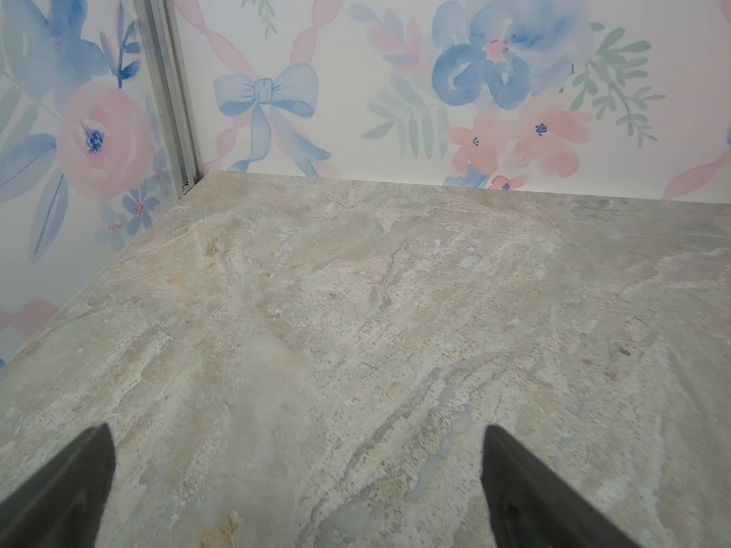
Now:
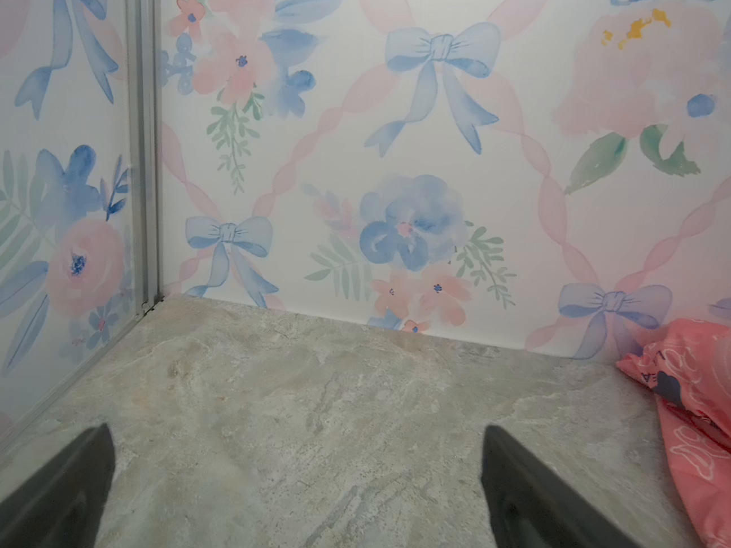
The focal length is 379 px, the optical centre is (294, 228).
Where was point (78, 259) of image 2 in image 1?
[93, 134]
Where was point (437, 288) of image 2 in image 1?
[540, 130]
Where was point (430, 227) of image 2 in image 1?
[536, 42]
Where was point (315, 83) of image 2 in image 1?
out of view
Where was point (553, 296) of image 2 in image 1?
[722, 120]
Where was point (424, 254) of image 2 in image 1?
[524, 84]
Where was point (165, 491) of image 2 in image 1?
[202, 375]
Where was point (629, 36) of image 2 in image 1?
out of view
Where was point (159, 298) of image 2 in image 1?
[199, 178]
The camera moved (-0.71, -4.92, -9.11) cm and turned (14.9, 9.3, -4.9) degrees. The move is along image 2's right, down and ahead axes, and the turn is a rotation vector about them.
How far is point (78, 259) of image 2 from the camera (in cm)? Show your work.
In image 1: (93, 134)
Lens distortion: small
With the camera's turn undone = (93, 134) rotated by (-14.9, -9.3, 4.9) degrees = (21, 210)
Shift in x = 21 − 78 = -57 px
Pixels from centre = 21 − 294 = -273 px
Depth = (focal length × move right − pixels from centre × move ahead) ÷ shift = (379 × (-0.71) − (-273) × (-9.11)) ÷ (-57) = (-269.09 − 2487.03) ÷ (-57) = -2756.12 ÷ (-57) = 48.4 cm
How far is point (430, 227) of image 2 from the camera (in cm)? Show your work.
In image 1: (536, 42)
Lens distortion: small, but non-square pixels can throw off triangulation
Depth ≈ 55.2 cm
